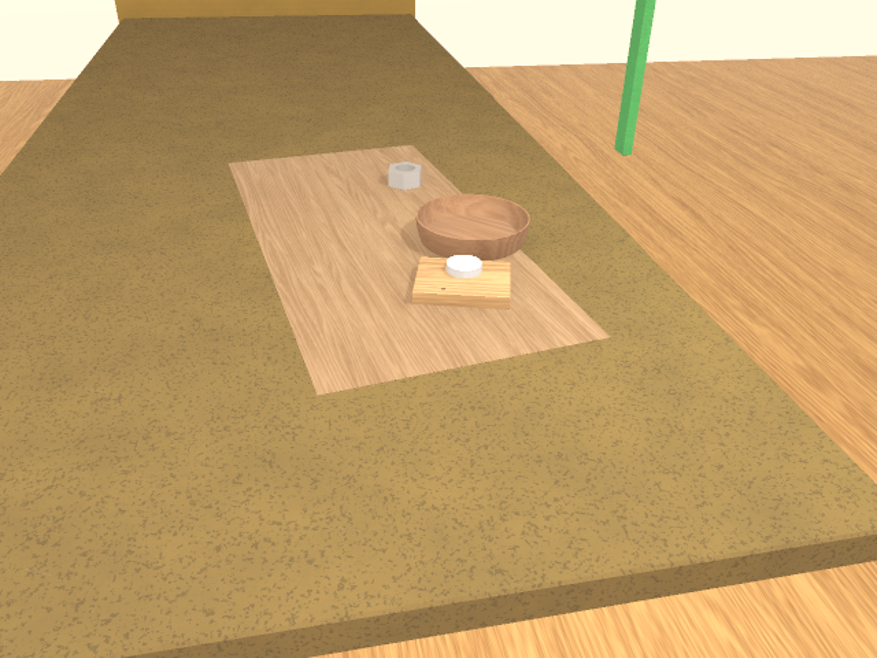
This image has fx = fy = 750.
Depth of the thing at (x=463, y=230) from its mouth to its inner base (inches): 0.9 inches
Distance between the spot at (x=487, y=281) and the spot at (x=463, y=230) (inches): 5.2 inches
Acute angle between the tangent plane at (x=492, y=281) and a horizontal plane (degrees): 0 degrees
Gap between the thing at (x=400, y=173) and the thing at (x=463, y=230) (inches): 3.7 inches
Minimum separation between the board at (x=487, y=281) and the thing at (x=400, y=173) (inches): 8.1 inches
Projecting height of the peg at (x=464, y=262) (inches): 0.3 inches
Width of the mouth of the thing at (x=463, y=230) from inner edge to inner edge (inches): 4.6 inches
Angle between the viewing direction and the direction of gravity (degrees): 58 degrees
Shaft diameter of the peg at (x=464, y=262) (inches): 1.3 inches
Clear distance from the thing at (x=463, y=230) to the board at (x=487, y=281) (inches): 0.7 inches
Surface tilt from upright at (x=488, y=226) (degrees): 90 degrees
